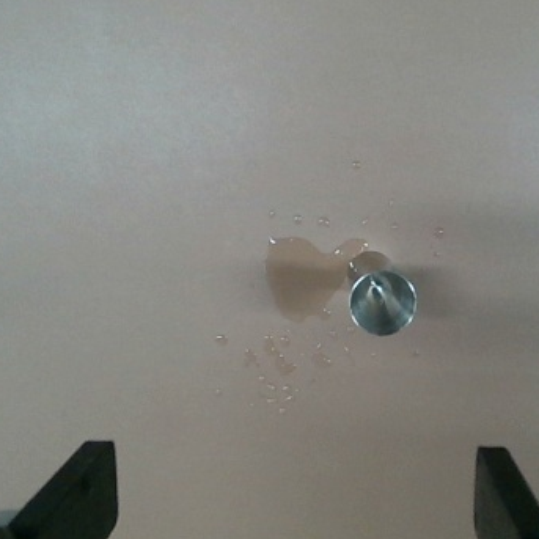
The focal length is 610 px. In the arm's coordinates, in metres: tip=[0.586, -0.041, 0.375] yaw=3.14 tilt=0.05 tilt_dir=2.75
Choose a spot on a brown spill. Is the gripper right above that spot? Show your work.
Brown spill: pixel (307, 275)
Going straight down, the gripper lands at: (304, 271)
Gap right in the picture ≈ 0.003 m
Gap up in the picture ≈ -0.004 m
Picture right, in the arm's axes = (cos(yaw), sin(yaw)) = (cos(3.14), sin(3.14)) = (-1.000, 0.002)
Picture up, in the arm's axes = (-sin(yaw), cos(yaw)) = (-0.002, -1.000)
Move = gap right × picture right + gap up × picture up = 0.003 × (-1.000, 0.002) + (-0.004) × (-0.002, -1.000) = (-0.003, 0.004) m
Target = tip + move = (0.586, -0.041) + (-0.003, 0.004) = (0.583, -0.037) m
Distance to move = √((-0.003)² + 0.004²) = 0.005 m
Lined up (within 0.02 m)? 0.005 < 0.02, so yes
